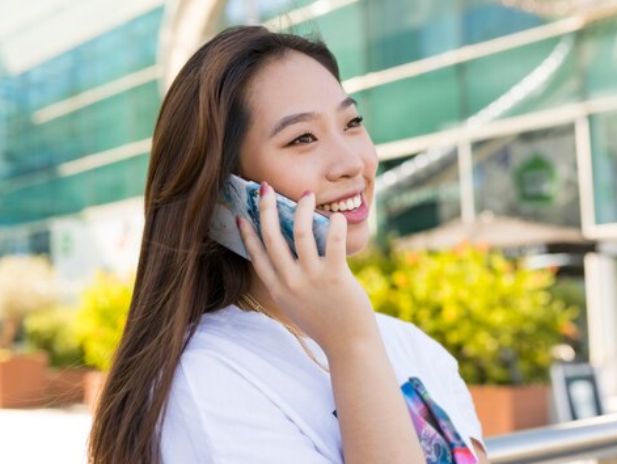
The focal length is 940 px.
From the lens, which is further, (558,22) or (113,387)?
(558,22)

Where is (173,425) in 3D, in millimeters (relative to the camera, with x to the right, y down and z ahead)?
(-182, 261, 1278)

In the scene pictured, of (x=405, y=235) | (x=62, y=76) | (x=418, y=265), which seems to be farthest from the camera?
(x=62, y=76)

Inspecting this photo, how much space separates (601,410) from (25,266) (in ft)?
39.0

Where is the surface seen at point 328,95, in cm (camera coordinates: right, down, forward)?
(3, -23, 158)

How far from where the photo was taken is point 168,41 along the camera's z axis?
16022 millimetres

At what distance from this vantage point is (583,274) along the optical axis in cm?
1448

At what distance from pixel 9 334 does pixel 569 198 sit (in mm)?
9660

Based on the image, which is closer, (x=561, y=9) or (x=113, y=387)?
(x=113, y=387)

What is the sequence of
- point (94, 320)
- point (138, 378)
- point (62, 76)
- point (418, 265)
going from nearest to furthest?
point (138, 378), point (418, 265), point (94, 320), point (62, 76)

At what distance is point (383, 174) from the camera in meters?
17.4

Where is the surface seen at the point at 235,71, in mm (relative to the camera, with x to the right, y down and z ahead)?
(-119, -260, 1540)

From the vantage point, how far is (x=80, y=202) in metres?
24.4

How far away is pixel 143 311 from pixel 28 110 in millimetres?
26345

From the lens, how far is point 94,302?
43.7 feet

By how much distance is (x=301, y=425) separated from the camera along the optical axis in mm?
1315

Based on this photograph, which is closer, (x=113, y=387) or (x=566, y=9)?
(x=113, y=387)

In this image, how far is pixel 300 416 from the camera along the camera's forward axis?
1331 mm

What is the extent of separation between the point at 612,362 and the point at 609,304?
87 centimetres

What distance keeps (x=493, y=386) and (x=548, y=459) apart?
6.29 meters

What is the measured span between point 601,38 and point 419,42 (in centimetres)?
351

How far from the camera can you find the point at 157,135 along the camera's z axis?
1561mm

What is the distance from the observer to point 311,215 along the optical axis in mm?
1307
